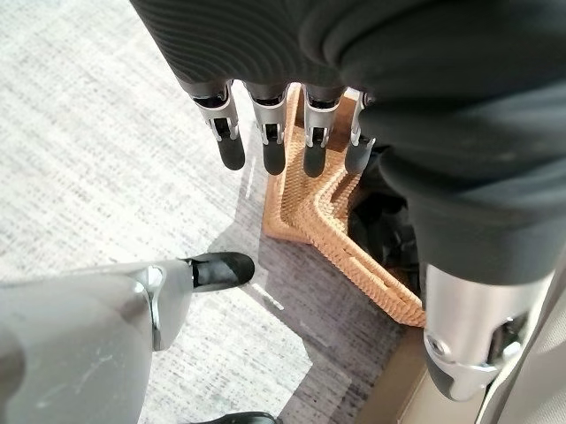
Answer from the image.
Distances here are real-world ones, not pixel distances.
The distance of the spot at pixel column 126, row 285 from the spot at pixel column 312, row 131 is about 15 centimeters.
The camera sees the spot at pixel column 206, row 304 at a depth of 50 centimeters.
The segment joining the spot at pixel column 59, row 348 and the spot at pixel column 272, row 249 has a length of 44 centimeters.
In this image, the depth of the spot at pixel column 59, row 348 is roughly 11 centimeters.
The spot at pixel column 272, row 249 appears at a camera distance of 55 centimeters.
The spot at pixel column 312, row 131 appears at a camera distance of 15 centimeters.
